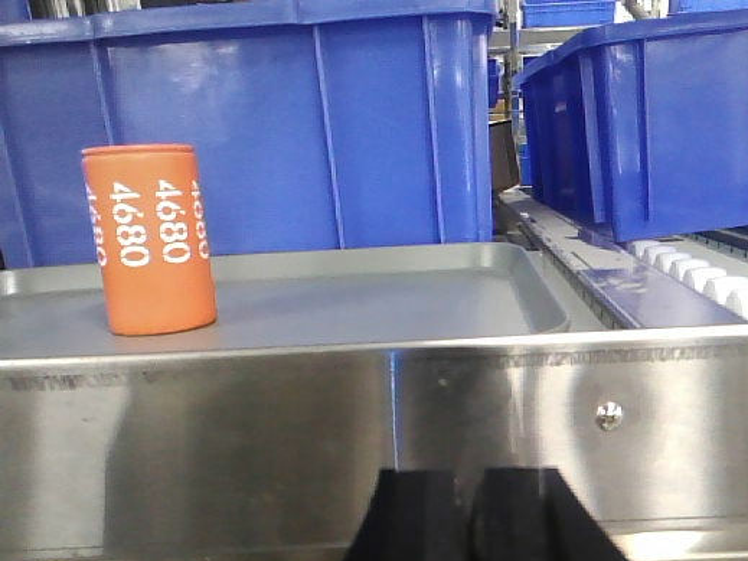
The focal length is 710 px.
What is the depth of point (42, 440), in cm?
22.7
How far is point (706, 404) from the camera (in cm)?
22.2
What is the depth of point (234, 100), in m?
0.458
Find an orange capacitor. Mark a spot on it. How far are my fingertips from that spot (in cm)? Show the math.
Where the fingertips would meet: at (461, 501), depth ~ 12.0 cm
Orange capacitor: at (147, 238), depth ~ 31.7 cm
Ahead = object depth - fingertip depth = 31.7 - 12.0 = 19.7 cm
Right of the fingertips ~ -13.9 cm
Down from the fingertips ~ -6.8 cm
Straight-line distance = sqrt(ahead**2 + right**2 + down**2) = sqrt(19.7**2 + (-13.9)**2 + (-6.8)**2) = 25.1 cm
